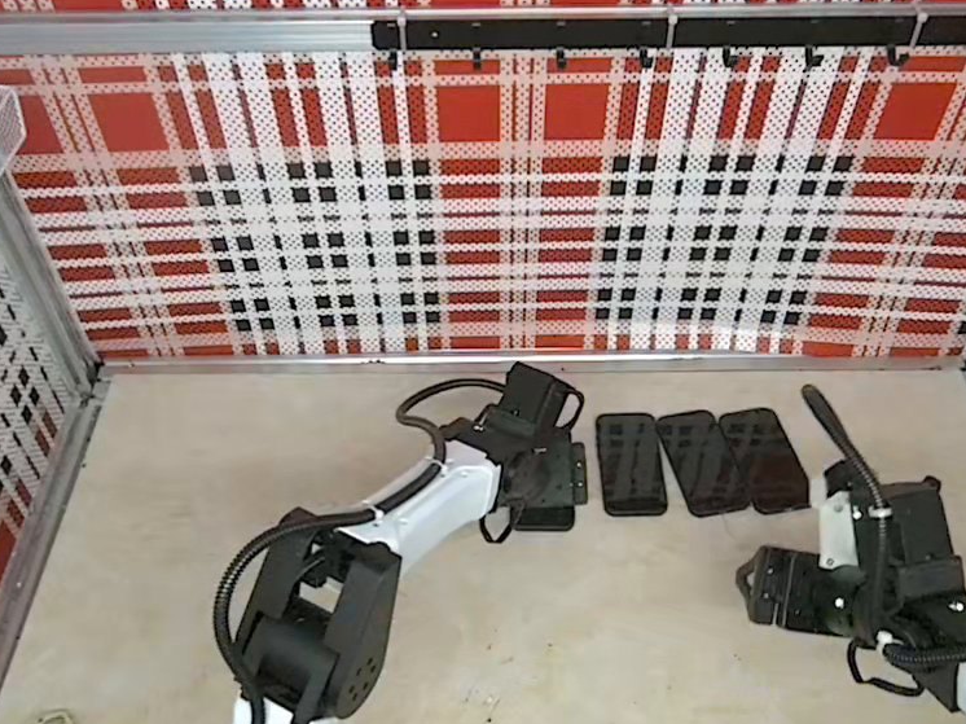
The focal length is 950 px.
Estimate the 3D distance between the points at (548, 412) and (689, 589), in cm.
30.6
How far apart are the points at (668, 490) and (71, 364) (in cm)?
77.6
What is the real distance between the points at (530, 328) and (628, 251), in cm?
17.3
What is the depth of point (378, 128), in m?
1.023
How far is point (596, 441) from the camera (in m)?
1.153
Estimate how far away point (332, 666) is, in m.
0.645
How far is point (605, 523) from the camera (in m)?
1.077
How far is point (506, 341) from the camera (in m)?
1.276
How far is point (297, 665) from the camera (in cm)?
65.1
